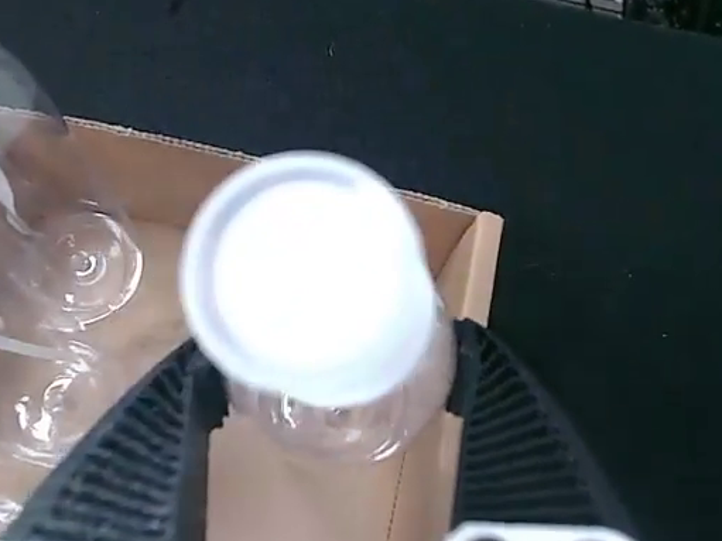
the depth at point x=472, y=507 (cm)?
9.0

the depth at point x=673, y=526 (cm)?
18.1

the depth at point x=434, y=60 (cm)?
23.6

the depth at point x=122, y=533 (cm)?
8.4

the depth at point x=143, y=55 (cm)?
23.3

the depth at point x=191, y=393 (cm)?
10.7

